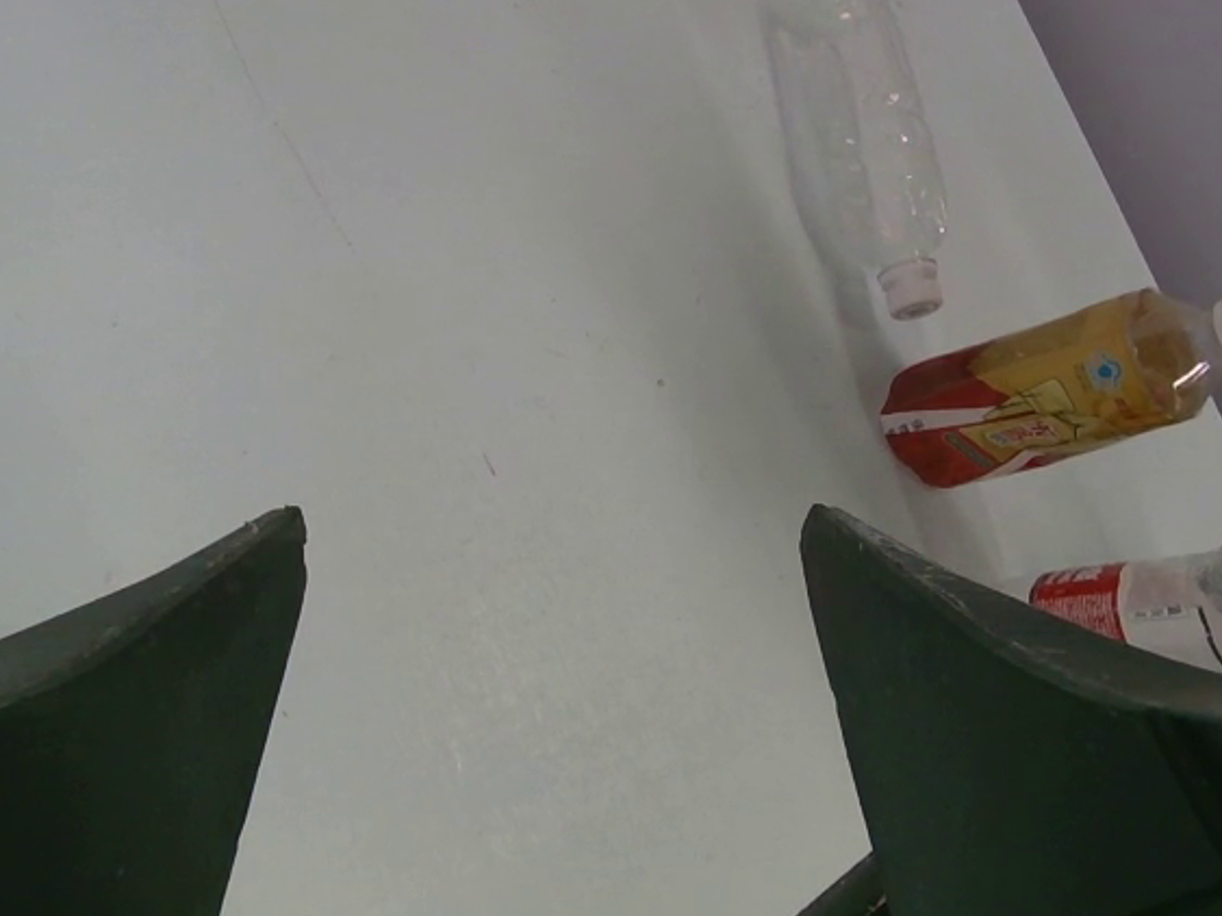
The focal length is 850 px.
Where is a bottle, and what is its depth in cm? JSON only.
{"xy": [1127, 365], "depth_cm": 38.0}
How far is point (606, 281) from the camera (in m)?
0.418
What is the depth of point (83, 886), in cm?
8.1
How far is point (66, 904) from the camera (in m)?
0.079
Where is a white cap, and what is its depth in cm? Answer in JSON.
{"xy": [910, 285], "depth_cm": 47.2}
